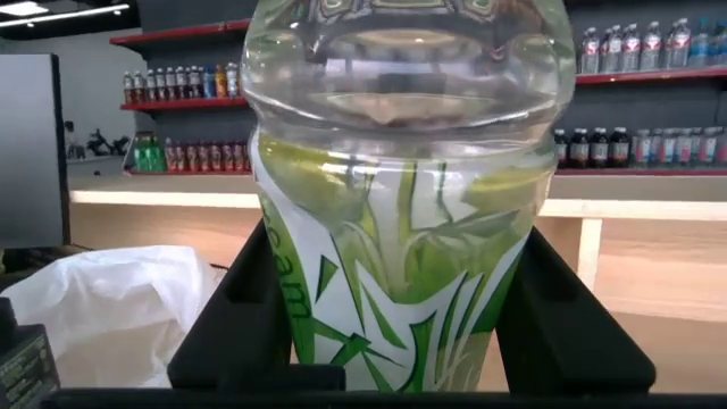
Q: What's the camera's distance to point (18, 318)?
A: 37.0 cm
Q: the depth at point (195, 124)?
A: 218.3 cm
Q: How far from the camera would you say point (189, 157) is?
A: 204.5 cm
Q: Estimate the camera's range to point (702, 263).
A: 42.7 cm
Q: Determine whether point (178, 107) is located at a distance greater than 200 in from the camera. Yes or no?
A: no
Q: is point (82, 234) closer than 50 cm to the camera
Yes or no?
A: no
